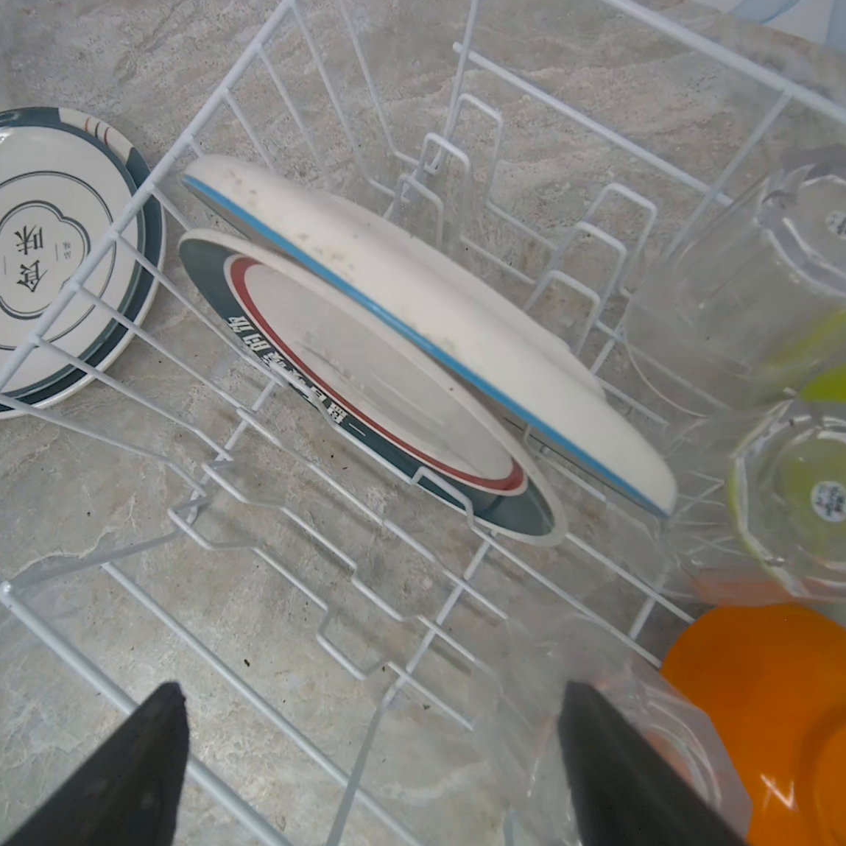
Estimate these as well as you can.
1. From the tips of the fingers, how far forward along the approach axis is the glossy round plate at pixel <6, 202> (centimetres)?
Roughly 30.4 centimetres
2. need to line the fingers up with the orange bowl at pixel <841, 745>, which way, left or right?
Right
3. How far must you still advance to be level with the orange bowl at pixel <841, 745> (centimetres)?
Roughly 5.0 centimetres
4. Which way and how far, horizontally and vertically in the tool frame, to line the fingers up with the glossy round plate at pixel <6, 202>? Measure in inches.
9.5 inches to the left; 2.6 inches up
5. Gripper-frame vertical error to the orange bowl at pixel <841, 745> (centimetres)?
9.1 centimetres down
